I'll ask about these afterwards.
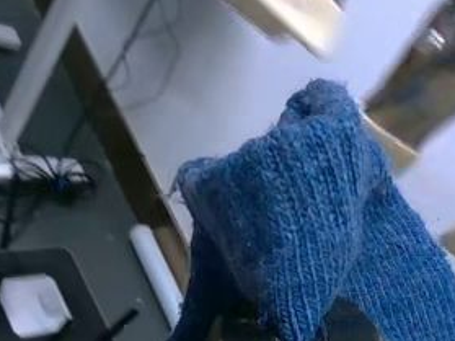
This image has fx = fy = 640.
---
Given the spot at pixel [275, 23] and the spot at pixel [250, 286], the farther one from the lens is the spot at pixel [275, 23].
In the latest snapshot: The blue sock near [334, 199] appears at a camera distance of 0.089 metres.
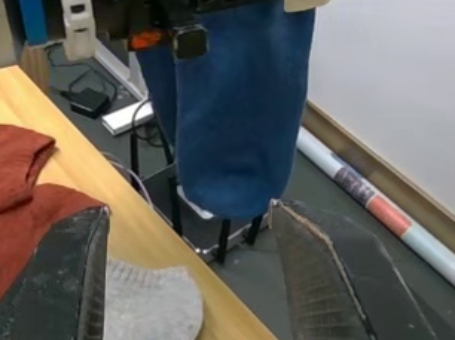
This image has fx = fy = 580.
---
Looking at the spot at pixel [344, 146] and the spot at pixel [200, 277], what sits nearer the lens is the spot at pixel [200, 277].
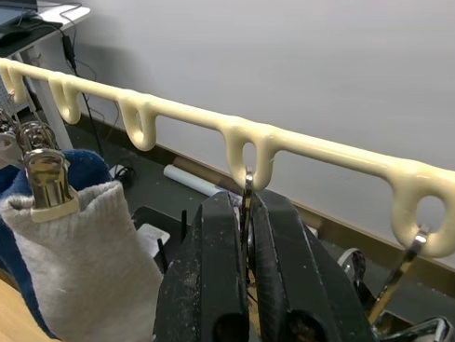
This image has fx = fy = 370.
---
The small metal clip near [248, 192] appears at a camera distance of 0.096 metres.
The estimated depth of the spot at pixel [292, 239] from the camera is 0.076 metres.
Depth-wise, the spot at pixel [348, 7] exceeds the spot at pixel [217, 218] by 0.639 metres.
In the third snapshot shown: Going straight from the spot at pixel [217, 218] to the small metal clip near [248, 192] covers 0.018 metres.
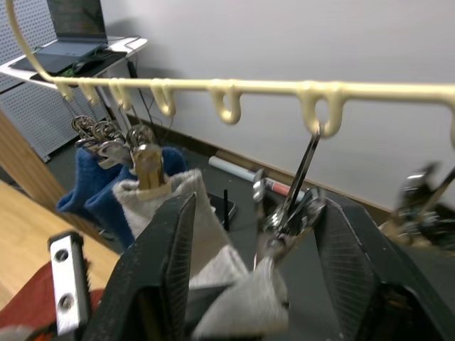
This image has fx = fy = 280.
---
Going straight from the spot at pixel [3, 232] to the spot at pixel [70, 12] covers 0.996 metres.
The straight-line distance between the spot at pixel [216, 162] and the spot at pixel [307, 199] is 1.223 metres.
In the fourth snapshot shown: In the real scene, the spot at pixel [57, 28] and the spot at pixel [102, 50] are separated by 0.322 metres, point to point.
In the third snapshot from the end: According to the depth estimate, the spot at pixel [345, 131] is 1.312 metres from the camera.
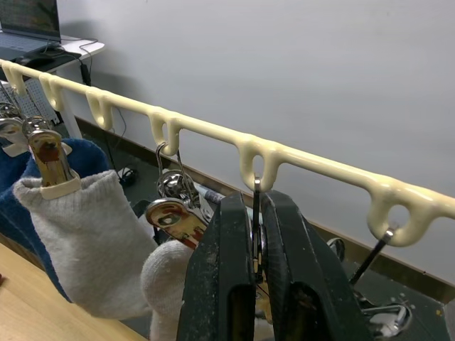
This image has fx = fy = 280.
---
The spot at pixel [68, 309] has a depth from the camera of 0.301 metres.
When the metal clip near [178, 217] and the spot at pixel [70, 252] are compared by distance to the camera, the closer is the metal clip near [178, 217].
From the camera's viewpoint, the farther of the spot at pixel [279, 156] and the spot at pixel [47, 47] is the spot at pixel [47, 47].
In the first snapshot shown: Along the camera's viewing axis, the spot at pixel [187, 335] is 0.099 metres out.
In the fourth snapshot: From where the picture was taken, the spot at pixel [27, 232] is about 0.424 metres away.
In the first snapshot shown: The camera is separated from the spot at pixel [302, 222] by 0.084 metres.
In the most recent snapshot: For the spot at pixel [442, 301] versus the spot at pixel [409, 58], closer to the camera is the spot at pixel [409, 58].
